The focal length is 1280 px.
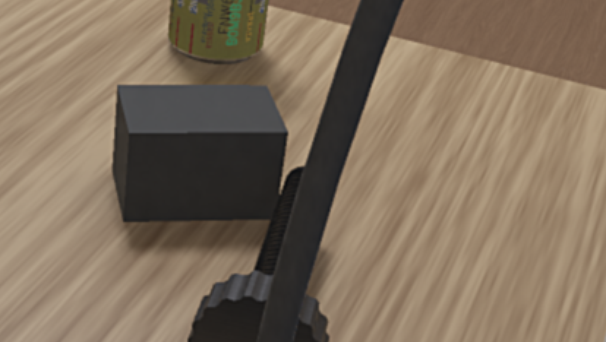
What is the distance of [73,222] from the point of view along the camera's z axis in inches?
21.22

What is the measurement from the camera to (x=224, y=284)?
0.445 metres

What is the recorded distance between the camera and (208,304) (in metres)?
0.436

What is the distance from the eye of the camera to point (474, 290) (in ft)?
1.758

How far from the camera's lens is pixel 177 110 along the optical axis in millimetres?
545

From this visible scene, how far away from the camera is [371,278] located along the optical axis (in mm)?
533

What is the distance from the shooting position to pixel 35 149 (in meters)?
0.587

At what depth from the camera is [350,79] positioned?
0.816 ft

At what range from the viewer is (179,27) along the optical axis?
0.684 m
